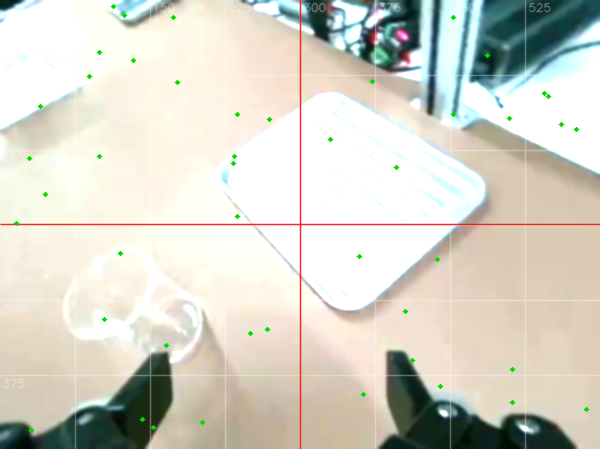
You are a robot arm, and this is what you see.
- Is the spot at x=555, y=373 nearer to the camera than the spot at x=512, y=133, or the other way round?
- That would be the spot at x=555, y=373.
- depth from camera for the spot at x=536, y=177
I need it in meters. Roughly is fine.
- Maybe 0.37 m.
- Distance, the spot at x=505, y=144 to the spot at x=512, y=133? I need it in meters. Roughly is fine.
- About 0.02 m apart.
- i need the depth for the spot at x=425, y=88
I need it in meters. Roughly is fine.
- 0.41 m, roughly.
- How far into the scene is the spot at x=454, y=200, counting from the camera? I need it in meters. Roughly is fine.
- I'd say 0.37 m.
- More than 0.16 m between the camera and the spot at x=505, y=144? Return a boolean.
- True
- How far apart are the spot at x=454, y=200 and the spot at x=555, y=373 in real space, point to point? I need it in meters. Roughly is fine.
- It comes to 0.17 m.
